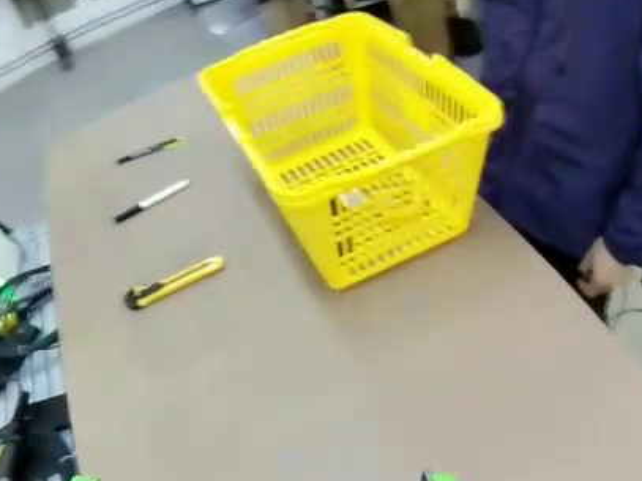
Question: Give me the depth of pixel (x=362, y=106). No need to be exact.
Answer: 87 centimetres from the camera.

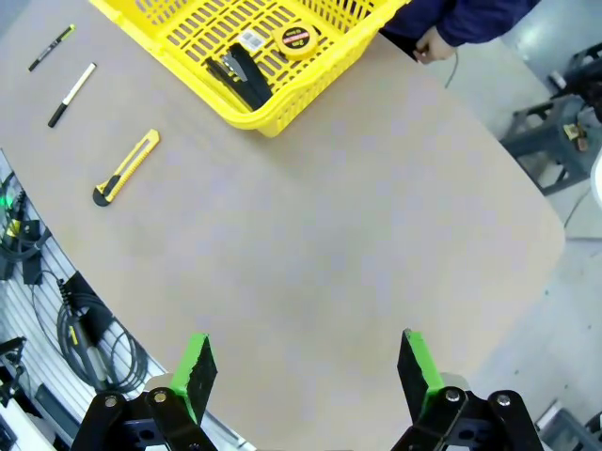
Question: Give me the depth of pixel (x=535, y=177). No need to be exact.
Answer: 132 centimetres from the camera.

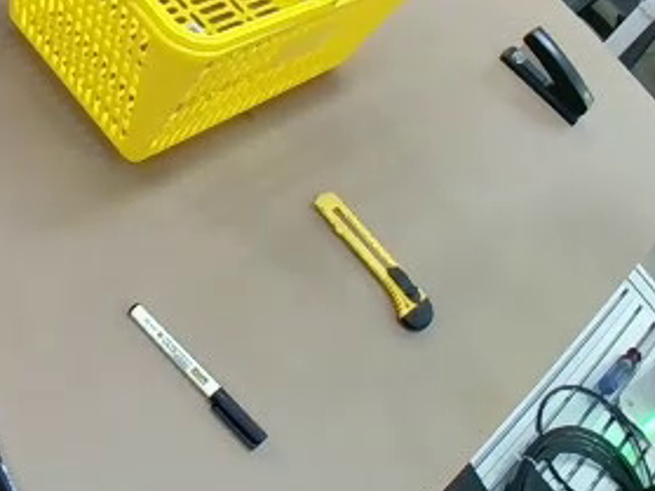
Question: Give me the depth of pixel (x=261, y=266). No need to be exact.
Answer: 69 centimetres from the camera.

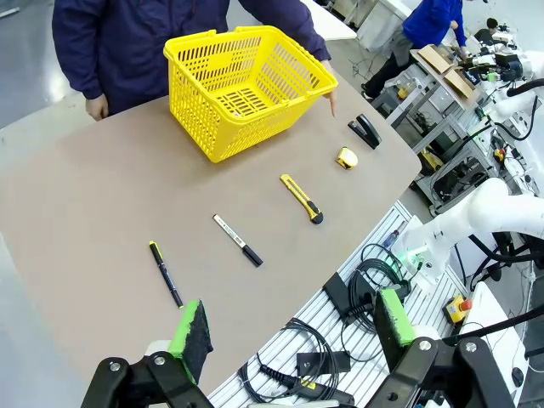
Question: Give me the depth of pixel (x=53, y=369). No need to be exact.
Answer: 50 centimetres from the camera.

